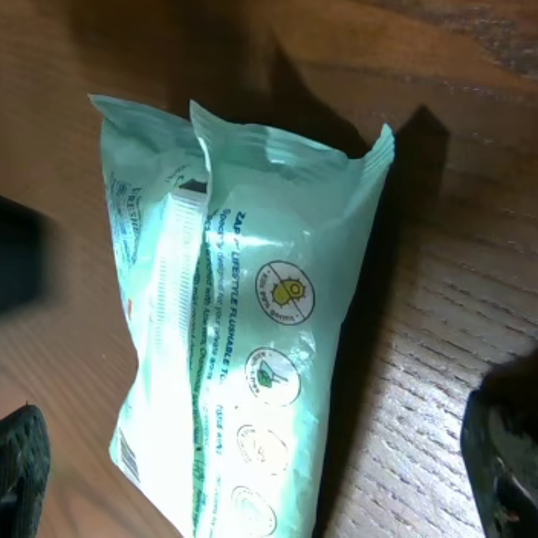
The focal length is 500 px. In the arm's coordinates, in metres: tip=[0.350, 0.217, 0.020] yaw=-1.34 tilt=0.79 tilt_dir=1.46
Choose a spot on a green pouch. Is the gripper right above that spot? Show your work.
Green pouch: pixel (257, 292)
Where the gripper would land: (285, 419)
Offset right in the image ≈ -0.004 m
Offset up in the image ≈ 0.028 m
Image right, in the arm's axes = (cos(yaw), sin(yaw)) = (cos(-1.34), sin(-1.34)) = (0.229, -0.973)
Image up, in the arm's axes = (-sin(yaw), cos(yaw)) = (0.973, 0.229)
Move = offset right × image right + offset up × image up = -0.004 × (0.229, -0.973) + 0.028 × (0.973, 0.229) = (0.026, 0.010) m
Target = tip + move = (0.350, 0.217) + (0.026, 0.010) = (0.376, 0.227) m
Distance to move = √(0.026² + 0.010²) = 0.028 m
Lined up (within 0.02 m)? 0.028 ≥ 0.02, so no
